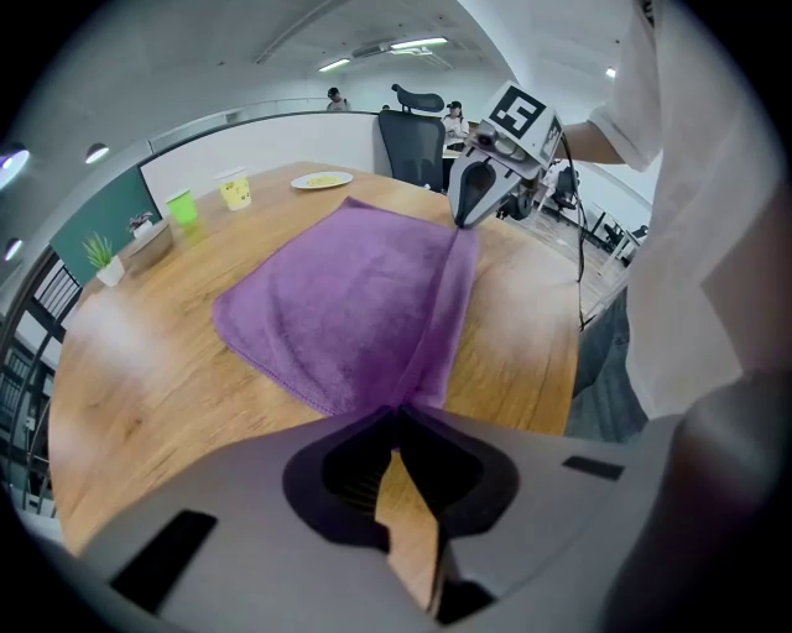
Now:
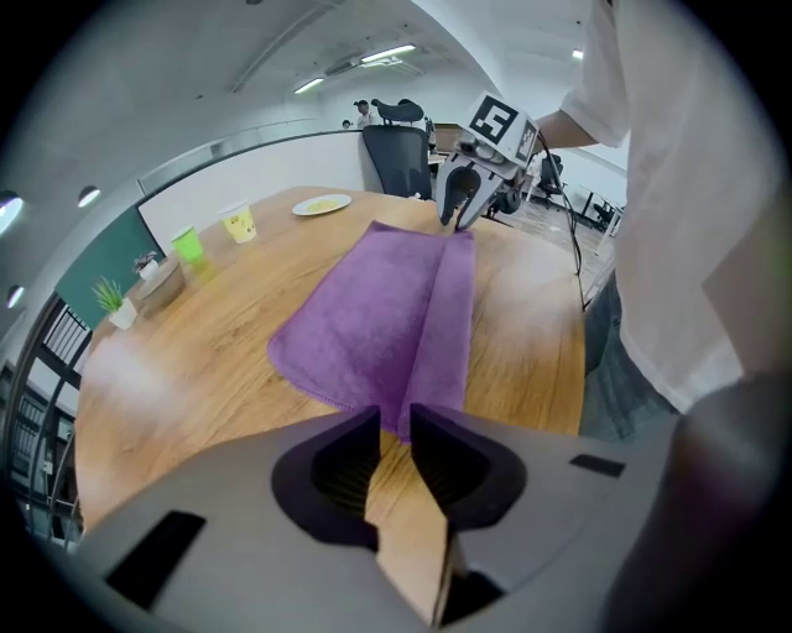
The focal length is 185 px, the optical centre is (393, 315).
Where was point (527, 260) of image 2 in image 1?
[527, 262]
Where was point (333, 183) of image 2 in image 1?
[342, 163]
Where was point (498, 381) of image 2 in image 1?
[471, 386]
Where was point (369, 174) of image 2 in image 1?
[380, 159]
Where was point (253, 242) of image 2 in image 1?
[246, 211]
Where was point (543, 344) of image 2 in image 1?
[530, 352]
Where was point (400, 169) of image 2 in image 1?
[412, 159]
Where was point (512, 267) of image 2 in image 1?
[510, 266]
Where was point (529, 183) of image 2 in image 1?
[542, 193]
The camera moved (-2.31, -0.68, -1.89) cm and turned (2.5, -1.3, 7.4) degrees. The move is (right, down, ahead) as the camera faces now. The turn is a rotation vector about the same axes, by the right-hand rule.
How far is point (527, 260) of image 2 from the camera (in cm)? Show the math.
Same point in image 1: (527, 262)
Lens distortion: too large to triangulate
Estimated depth ≈ 27.4 cm
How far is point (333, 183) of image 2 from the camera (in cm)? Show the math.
Same point in image 1: (342, 163)
Lens distortion: too large to triangulate
Estimated depth ≈ 83.9 cm
